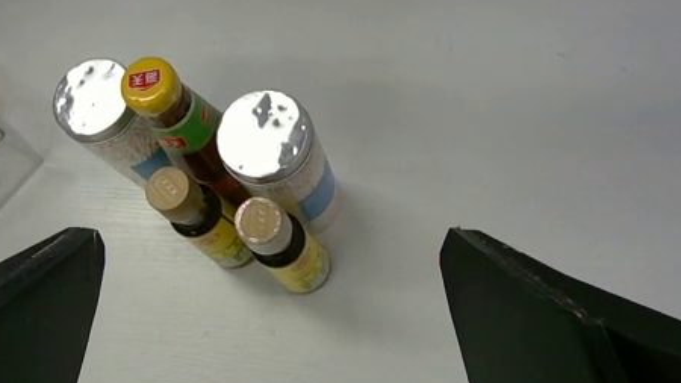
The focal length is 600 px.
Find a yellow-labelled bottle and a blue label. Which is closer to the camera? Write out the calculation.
Yellow-labelled bottle: pixel (292, 255), depth ≈ 36.1 cm
Blue label: pixel (320, 199), depth ≈ 41.0 cm
Depths: 36.1 < 41.0
Answer: yellow-labelled bottle
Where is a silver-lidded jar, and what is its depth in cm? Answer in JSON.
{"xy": [94, 115], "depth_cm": 38.1}
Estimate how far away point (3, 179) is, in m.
0.56
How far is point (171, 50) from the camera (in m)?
0.56
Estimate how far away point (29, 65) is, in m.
0.59
